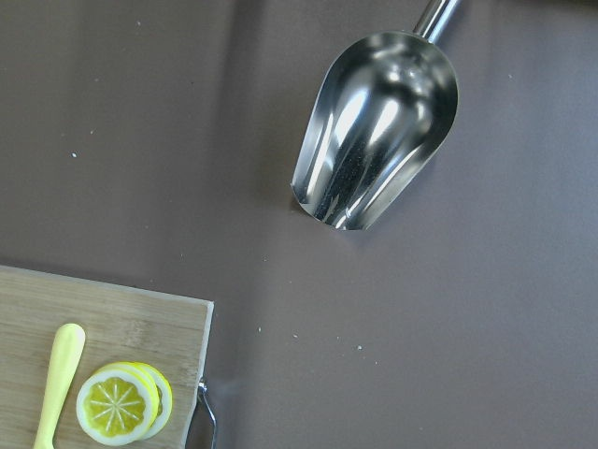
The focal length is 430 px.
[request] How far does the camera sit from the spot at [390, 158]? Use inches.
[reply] 12.4 in or so.
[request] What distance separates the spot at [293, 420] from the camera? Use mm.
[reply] 342 mm or so.
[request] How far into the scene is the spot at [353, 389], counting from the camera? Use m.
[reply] The spot at [353, 389] sits about 0.342 m away.
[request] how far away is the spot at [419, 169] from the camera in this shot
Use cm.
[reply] I'd estimate 30.9 cm.
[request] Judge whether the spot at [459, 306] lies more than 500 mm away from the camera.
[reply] No.
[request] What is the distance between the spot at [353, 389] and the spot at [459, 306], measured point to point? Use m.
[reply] It comes to 0.106 m.
